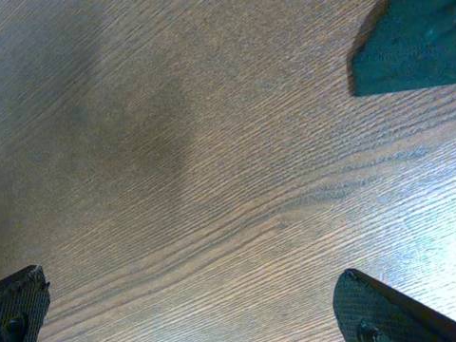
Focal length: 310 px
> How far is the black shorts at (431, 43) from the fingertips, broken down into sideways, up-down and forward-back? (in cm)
right 14.3, up 6.4 and forward 12.6
